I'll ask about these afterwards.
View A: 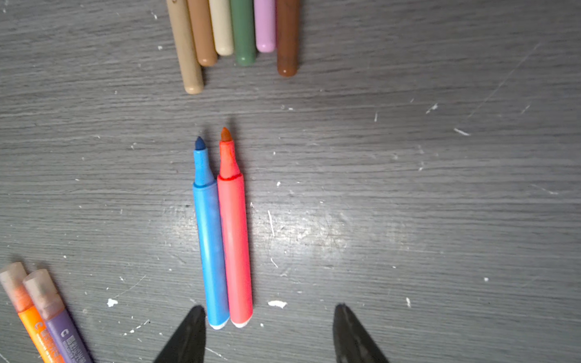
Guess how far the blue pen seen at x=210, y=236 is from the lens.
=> 6.4 inches, roughly.
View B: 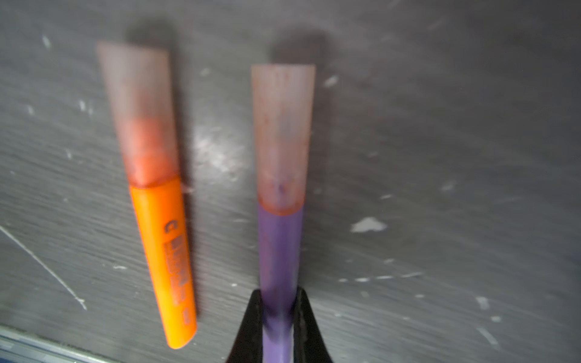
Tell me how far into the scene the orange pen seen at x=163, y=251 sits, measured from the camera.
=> About 3.0 inches.
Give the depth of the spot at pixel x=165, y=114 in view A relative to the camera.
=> Estimated at 6.1 inches.
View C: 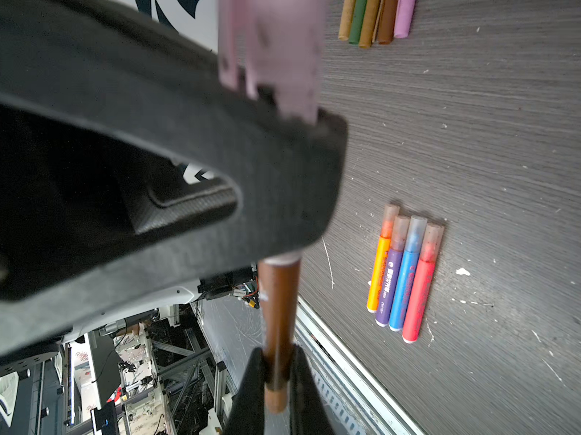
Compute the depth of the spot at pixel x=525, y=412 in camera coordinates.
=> It's about 8.8 inches away.
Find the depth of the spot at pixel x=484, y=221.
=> 9.0 inches from the camera.
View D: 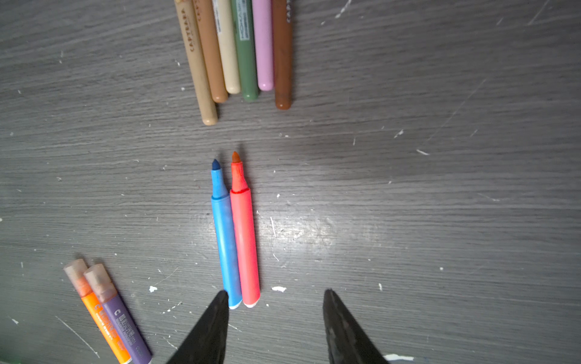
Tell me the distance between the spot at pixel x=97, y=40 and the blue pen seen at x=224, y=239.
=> About 6.3 inches.
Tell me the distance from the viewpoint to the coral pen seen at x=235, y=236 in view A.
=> The depth is 6.3 inches.
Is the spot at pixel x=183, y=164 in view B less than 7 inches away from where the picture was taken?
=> yes
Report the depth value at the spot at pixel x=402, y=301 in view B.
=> Close to 3.7 inches.
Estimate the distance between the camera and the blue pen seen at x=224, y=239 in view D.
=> 6.1 inches or so.
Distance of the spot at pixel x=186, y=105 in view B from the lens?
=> Maybe 2.5 inches.
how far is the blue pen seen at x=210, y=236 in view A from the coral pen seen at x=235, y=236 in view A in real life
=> Straight line: 0.6 inches.
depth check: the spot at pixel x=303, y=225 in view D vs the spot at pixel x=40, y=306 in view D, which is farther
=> Farther: the spot at pixel x=40, y=306 in view D
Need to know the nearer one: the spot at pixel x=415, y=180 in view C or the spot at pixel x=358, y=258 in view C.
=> The nearer one is the spot at pixel x=415, y=180 in view C.
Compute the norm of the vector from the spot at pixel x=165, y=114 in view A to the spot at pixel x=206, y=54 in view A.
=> Roughly 1.8 inches.
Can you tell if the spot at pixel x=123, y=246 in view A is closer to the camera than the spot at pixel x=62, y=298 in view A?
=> yes
